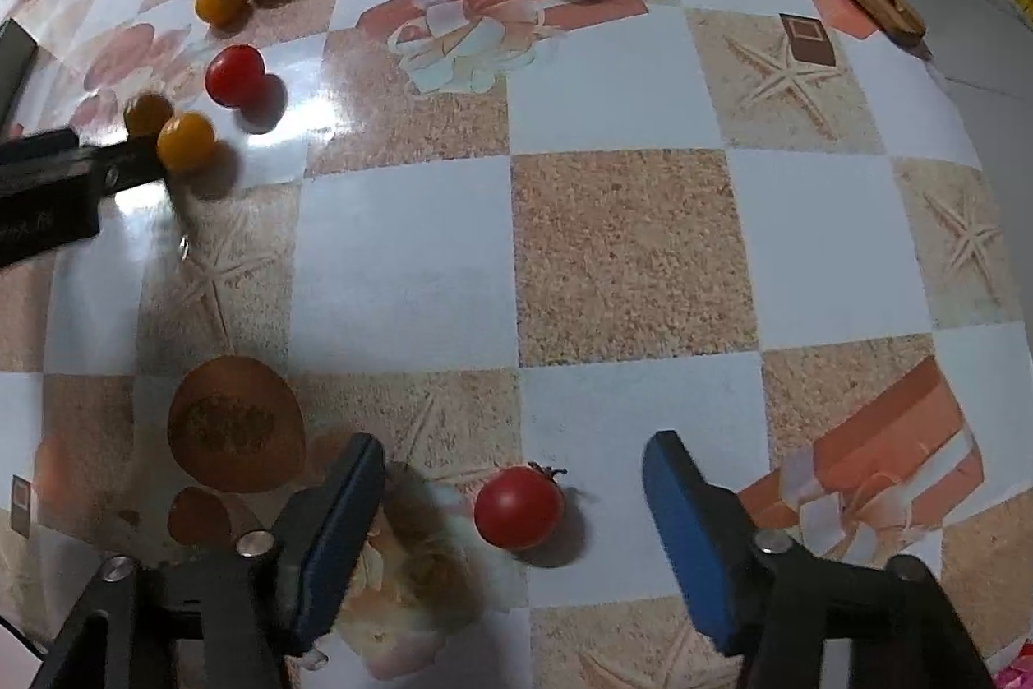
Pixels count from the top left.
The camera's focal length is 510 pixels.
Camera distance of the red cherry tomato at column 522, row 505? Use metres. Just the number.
0.109

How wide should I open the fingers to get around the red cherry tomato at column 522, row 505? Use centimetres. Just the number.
2.1

